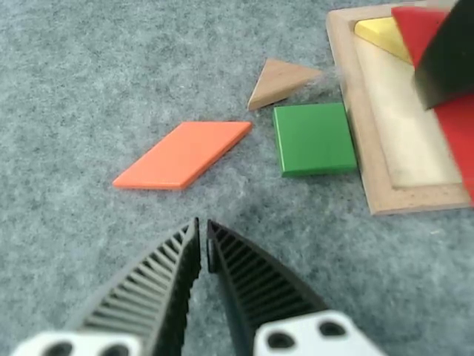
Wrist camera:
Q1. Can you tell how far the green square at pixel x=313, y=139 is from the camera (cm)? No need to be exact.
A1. 15 cm or so.

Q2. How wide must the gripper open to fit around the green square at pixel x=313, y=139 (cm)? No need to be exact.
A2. Approximately 3 cm.

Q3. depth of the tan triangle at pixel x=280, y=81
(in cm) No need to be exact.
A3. It's 17 cm away.

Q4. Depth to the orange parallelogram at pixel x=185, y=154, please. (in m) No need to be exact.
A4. Roughly 0.16 m.

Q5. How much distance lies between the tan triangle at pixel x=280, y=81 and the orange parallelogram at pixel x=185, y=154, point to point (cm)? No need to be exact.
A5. About 6 cm.

